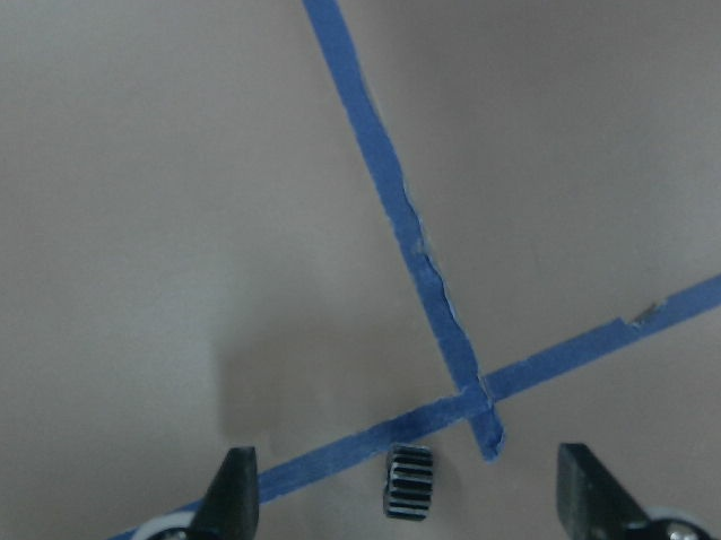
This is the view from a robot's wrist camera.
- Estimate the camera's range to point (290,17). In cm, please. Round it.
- 16 cm
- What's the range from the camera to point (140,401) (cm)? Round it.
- 17 cm
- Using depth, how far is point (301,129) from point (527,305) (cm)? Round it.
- 9 cm
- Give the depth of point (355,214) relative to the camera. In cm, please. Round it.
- 17 cm
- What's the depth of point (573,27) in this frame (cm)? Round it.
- 17 cm
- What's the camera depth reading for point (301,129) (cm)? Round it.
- 16 cm
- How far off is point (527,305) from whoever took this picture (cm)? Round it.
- 17 cm
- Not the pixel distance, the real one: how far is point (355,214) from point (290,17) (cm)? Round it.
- 6 cm
